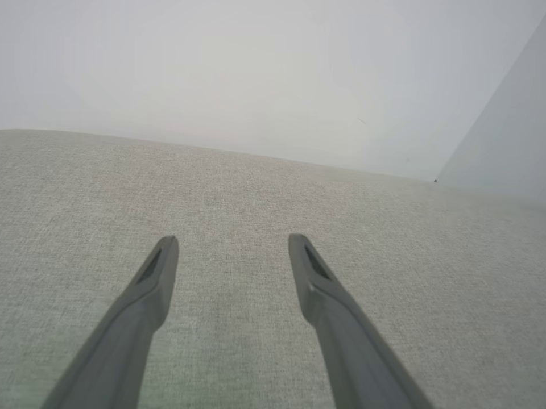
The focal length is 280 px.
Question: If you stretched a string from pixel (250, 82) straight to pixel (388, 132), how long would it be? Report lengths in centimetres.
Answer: I'd say 31.8 cm.

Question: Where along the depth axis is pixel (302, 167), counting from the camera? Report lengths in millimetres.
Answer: 378 mm, roughly.

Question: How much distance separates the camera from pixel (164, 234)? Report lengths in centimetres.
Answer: 20.7 cm or so.

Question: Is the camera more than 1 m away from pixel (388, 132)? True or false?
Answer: False.

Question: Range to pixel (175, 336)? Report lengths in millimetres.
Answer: Roughly 149 mm from the viewpoint.

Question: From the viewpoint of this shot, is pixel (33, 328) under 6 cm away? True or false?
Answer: False.

